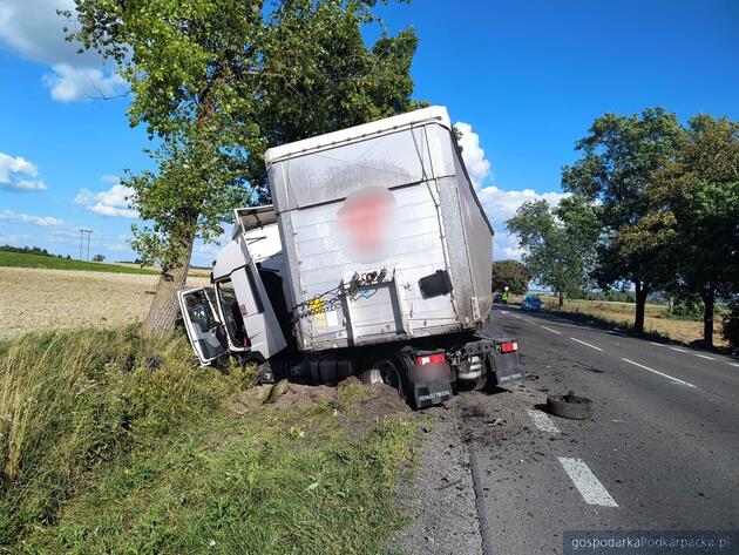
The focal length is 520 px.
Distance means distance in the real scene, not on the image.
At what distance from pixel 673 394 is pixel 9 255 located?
301 ft

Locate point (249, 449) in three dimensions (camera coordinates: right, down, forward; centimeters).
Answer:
(-117, 167, 509)

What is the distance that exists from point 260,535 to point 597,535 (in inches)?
91.7

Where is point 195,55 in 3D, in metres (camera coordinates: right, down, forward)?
(-3.01, -3.83, 9.05)

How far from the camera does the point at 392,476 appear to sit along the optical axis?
448 cm

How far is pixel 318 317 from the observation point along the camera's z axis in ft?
23.5

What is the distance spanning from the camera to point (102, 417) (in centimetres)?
518

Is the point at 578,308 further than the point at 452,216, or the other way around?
the point at 578,308

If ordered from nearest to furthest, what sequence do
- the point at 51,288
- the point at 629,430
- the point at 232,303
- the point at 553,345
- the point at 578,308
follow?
the point at 629,430 → the point at 232,303 → the point at 553,345 → the point at 51,288 → the point at 578,308

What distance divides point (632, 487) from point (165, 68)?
351 inches

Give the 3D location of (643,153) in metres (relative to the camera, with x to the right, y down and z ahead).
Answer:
(16.26, -7.38, 31.09)

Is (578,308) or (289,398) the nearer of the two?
(289,398)

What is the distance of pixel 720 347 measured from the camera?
23.4 meters

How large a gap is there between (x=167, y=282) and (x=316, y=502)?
25.8 feet

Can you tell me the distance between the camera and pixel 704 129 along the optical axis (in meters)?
26.3

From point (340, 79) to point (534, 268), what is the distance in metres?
51.5

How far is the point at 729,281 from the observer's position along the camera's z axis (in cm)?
2238

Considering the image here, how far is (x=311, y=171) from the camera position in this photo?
694 cm

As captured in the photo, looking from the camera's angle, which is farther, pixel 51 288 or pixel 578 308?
pixel 578 308

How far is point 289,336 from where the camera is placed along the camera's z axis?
9391mm

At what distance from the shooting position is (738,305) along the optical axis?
22969 millimetres

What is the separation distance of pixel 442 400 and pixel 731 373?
9397 millimetres

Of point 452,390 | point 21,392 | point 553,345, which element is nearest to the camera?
point 21,392
